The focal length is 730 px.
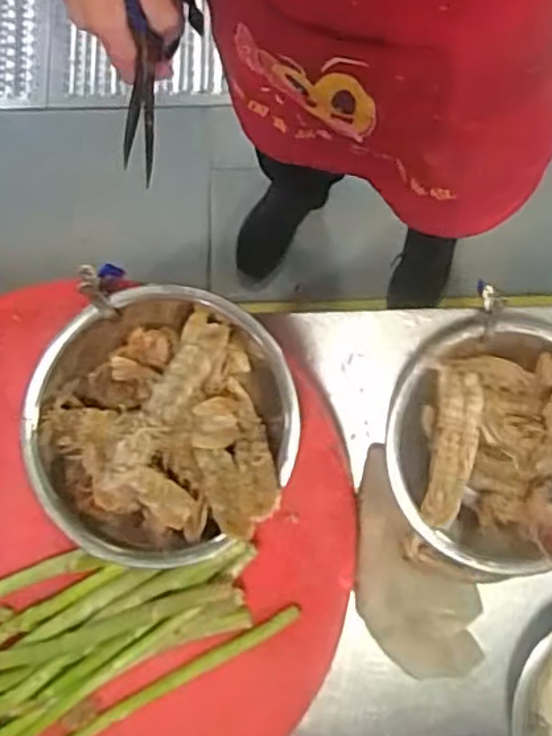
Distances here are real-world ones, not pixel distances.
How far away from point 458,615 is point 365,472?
15.0 cm

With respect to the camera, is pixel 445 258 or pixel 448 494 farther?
pixel 445 258

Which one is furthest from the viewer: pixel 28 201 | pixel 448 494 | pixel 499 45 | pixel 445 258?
pixel 28 201

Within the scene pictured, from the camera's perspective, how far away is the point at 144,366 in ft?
2.041

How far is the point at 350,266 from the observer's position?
5.027ft

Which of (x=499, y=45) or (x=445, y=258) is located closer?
(x=499, y=45)

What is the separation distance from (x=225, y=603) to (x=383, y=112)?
407 mm

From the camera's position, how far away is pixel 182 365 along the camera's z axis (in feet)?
1.943

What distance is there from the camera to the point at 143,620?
0.628 meters

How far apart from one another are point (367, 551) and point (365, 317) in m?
0.219

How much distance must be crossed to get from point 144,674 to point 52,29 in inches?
60.22

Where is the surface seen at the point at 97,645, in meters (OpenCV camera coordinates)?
(-0.134, 0.212, 0.636)

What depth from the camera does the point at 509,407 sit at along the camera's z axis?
67.4 centimetres

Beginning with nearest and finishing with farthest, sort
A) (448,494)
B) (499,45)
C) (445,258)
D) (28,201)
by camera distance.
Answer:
(499,45) < (448,494) < (445,258) < (28,201)

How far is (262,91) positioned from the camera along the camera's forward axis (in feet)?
2.180

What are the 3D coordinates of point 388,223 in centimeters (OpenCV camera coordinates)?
(24.1, -30.6, 149.5)

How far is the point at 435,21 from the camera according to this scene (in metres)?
0.447

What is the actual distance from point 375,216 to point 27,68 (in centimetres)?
89.9

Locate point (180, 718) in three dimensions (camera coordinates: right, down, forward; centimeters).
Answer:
(-7.1, 27.7, 65.4)

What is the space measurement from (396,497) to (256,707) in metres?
0.201

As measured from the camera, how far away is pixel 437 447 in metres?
0.647

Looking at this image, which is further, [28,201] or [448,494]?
[28,201]

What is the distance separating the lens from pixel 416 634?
0.693 m
